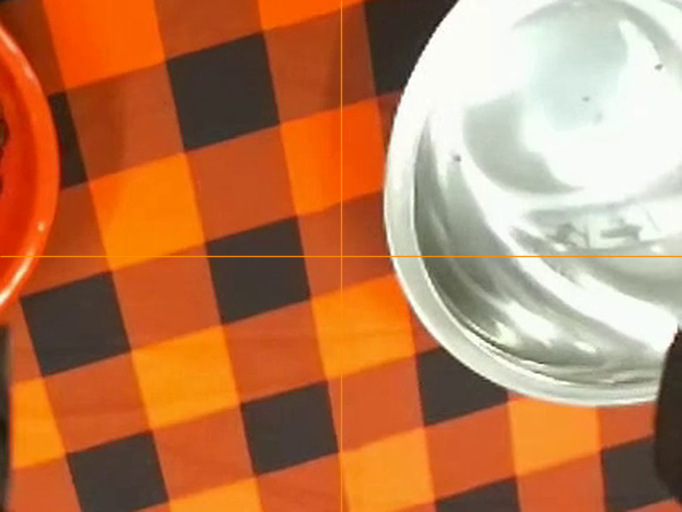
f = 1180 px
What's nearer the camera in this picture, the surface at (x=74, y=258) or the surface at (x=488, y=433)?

the surface at (x=74, y=258)

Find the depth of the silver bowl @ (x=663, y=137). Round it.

52 cm

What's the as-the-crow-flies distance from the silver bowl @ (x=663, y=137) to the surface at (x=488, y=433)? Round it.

16 cm

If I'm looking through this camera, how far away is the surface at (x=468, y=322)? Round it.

46 cm

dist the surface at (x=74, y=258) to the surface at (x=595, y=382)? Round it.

21 cm

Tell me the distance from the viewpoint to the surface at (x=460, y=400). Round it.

56 cm

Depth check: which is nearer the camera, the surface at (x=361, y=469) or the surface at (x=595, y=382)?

the surface at (x=595, y=382)

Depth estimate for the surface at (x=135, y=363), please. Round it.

51 cm

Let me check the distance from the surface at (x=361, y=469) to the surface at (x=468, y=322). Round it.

13 cm

